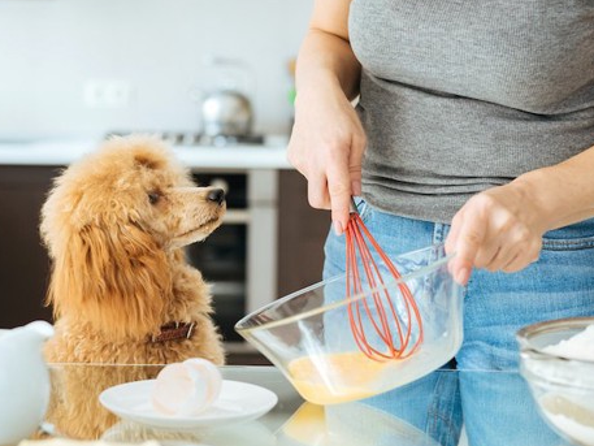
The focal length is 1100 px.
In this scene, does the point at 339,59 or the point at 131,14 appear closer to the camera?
the point at 339,59

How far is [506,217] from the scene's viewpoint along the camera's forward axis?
97 cm

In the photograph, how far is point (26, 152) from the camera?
3.22 m

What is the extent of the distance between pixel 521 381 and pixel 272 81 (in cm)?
278

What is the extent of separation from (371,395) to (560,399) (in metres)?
0.21

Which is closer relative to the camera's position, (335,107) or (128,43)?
(335,107)

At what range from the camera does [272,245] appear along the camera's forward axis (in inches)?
128

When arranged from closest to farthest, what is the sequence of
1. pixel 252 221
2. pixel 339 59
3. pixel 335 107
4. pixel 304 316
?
pixel 304 316 < pixel 335 107 < pixel 339 59 < pixel 252 221

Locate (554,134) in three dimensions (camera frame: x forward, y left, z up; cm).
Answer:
(130, -30, 10)

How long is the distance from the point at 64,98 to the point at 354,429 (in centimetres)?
302

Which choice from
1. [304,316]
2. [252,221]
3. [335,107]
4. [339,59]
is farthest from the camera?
[252,221]

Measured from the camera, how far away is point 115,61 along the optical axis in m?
3.77

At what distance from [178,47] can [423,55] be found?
2.59 m

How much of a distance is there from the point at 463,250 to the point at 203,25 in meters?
2.97

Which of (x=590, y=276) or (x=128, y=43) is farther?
(x=128, y=43)

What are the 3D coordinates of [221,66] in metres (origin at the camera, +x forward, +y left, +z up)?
(3.80, 0.26, 0.54)

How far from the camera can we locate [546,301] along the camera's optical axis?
4.28 feet

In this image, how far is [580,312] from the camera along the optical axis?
4.31 feet

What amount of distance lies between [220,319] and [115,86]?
3.18ft

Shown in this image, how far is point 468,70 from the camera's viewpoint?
1.27 m

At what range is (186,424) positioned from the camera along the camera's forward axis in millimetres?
915

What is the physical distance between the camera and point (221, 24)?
3.79m

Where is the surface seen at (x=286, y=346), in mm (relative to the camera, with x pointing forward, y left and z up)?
(940, 9, -106)
